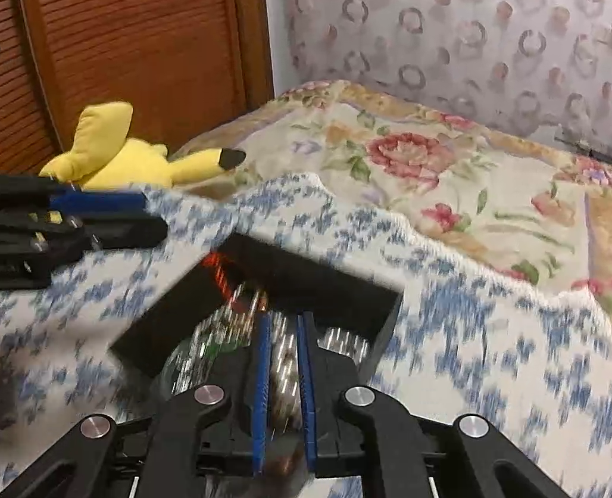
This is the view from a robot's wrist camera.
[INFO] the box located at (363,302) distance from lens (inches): 9.0
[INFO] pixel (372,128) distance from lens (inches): 45.7
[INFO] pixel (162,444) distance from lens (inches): 2.4
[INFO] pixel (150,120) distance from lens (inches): 38.0
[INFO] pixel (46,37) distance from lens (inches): 22.9
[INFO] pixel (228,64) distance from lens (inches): 45.9
